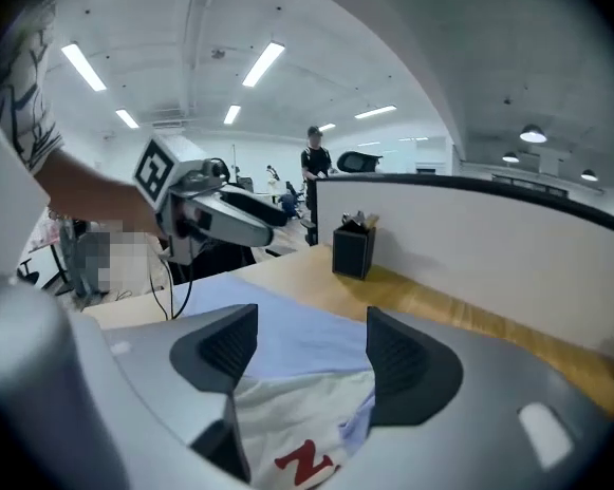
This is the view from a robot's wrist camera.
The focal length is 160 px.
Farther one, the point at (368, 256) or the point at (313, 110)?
point at (313, 110)
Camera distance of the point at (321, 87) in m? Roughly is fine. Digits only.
2.91
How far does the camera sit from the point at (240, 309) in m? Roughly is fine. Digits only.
0.08
